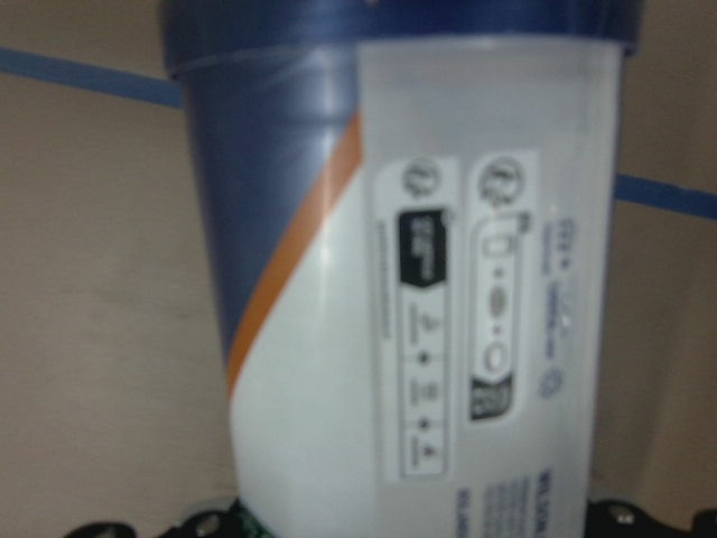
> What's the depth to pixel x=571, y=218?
9.2 cm.
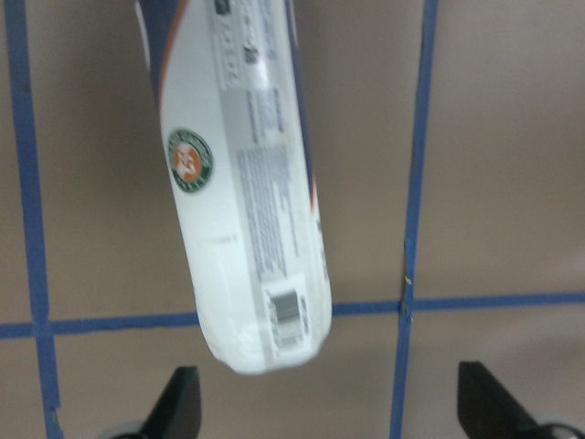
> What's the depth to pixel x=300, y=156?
20.2 cm.
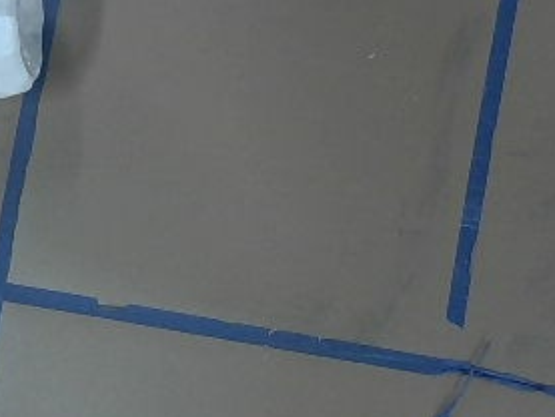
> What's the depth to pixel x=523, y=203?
50.4 cm.
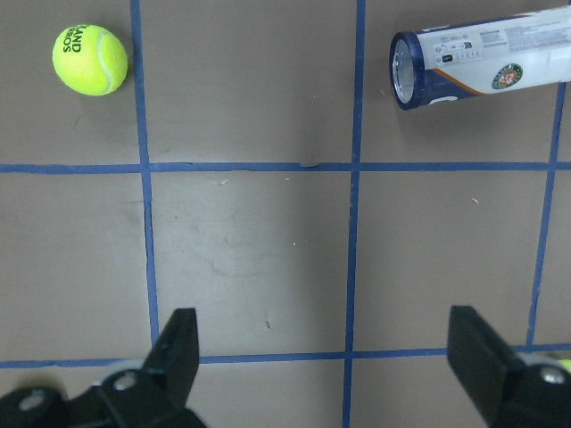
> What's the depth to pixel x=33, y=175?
46.5 cm.
